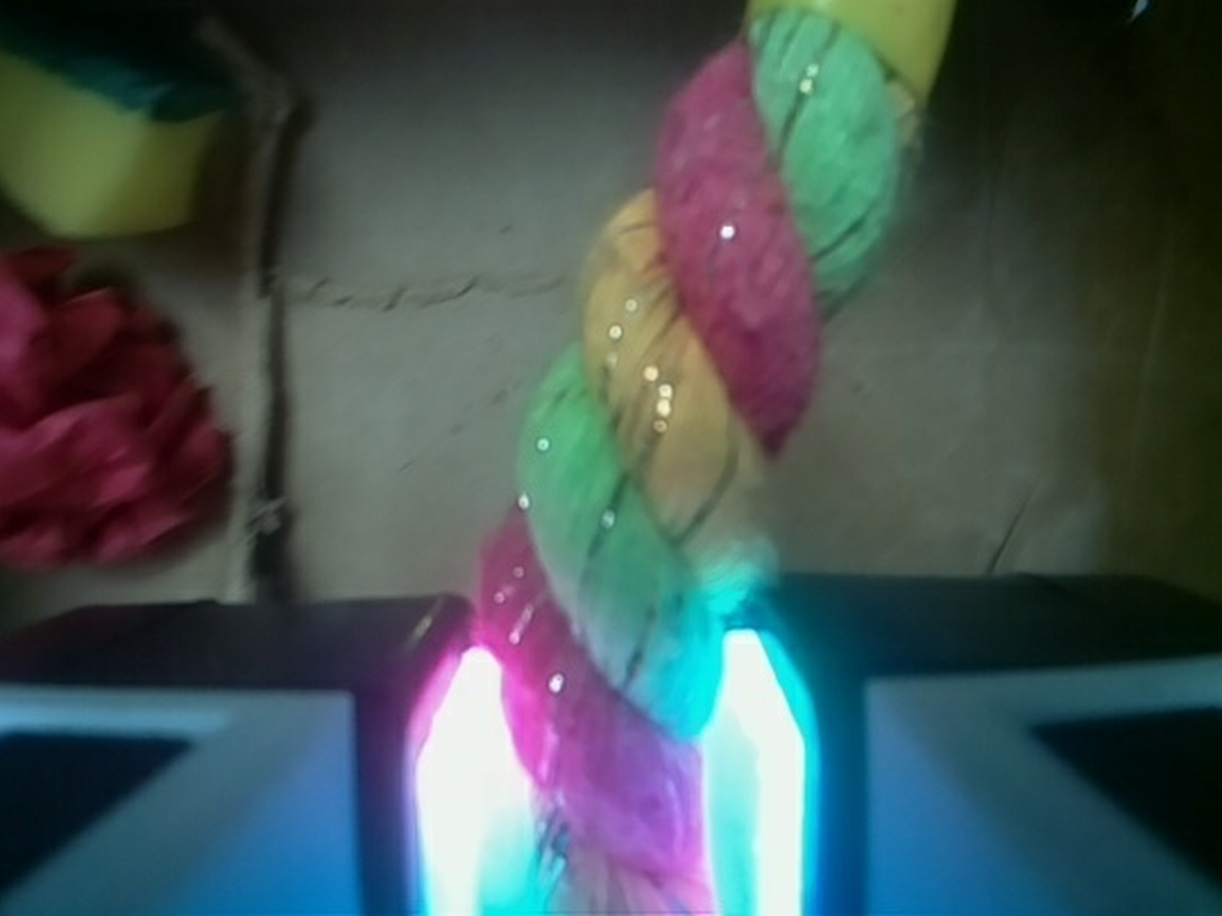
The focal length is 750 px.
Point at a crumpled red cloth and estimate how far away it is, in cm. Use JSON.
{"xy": [60, 409], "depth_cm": 12.9}
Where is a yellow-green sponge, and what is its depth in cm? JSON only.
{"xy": [60, 134], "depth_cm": 11.5}
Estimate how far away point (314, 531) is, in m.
0.165
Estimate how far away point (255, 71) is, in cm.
15.0
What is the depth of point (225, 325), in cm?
16.2
